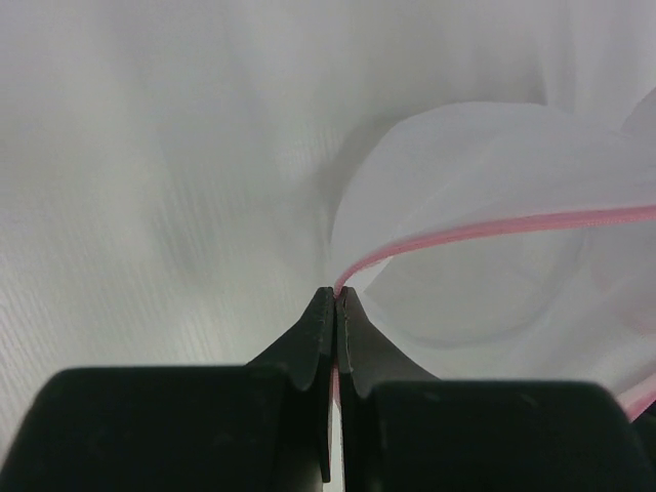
| depth reading for the point at (x=260, y=108) | 0.230 m |
| the point at (x=374, y=294) compared to the point at (x=195, y=119), nearer | the point at (x=195, y=119) |
| the point at (x=167, y=207) distance from viewpoint | 0.222 m |
